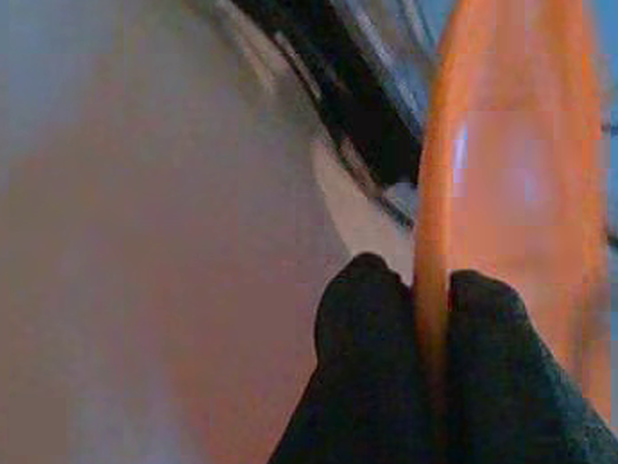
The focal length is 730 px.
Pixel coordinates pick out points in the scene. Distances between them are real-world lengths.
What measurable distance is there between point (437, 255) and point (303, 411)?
0.027 meters

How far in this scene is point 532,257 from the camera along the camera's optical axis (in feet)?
0.619

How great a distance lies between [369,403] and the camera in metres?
0.067

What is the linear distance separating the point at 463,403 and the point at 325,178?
0.260 metres

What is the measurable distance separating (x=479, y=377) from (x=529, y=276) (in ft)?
0.400

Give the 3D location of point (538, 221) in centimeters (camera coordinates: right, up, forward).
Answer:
(6.1, 0.2, 18.9)

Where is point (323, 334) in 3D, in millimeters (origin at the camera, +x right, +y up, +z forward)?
(2, -11, 80)

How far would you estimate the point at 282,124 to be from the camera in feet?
1.029

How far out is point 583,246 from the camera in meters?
0.214

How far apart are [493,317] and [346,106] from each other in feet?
1.036

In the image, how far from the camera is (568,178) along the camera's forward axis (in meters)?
0.202

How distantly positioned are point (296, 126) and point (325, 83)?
0.058 metres

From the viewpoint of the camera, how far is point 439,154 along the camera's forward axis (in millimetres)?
91

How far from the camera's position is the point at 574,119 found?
20.0 centimetres

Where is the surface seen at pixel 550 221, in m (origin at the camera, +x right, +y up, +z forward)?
(0.066, 0.003, 0.195)

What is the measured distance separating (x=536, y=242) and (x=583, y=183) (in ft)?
0.112

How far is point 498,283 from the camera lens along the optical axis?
0.084 m

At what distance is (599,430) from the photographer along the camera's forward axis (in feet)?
0.218
